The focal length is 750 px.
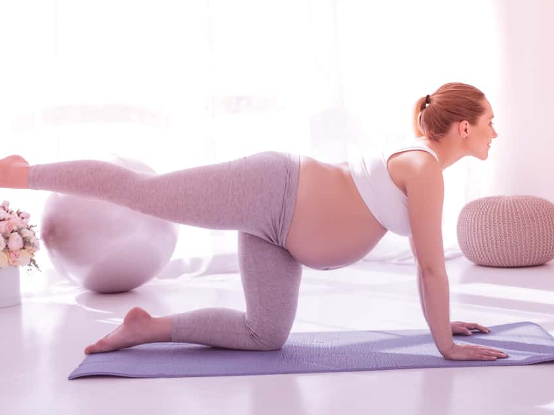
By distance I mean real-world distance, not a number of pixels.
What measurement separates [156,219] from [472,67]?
2105 mm

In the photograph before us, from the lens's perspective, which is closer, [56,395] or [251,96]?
[56,395]

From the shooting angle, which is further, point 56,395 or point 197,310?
point 197,310

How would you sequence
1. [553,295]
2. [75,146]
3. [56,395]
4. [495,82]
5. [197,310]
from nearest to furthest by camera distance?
[56,395]
[197,310]
[553,295]
[75,146]
[495,82]

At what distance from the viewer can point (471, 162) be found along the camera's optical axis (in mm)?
4246

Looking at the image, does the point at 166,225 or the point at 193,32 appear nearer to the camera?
the point at 166,225

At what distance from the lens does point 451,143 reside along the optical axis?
2082mm

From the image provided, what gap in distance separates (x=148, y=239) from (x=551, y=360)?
67.8 inches

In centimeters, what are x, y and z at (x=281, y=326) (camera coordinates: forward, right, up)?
(213, 1, -34)

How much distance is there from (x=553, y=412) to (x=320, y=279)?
2.00 meters

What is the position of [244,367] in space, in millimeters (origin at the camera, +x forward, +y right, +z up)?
(2004, -85, -427)

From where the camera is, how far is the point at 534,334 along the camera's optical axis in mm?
2284

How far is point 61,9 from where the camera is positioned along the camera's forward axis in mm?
3569

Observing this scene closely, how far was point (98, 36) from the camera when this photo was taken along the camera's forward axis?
11.9 ft

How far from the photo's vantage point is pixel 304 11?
12.9 ft

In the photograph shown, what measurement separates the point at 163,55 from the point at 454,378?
2.41 meters

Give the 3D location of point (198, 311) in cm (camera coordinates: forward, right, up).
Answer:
(220, -23, -30)

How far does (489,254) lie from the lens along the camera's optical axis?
371 cm

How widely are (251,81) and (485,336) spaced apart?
6.72 feet

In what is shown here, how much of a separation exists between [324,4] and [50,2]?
1376mm

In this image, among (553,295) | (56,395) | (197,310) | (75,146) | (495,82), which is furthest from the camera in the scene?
(495,82)

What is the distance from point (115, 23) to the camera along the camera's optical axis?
3.66m

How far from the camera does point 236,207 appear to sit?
197 centimetres
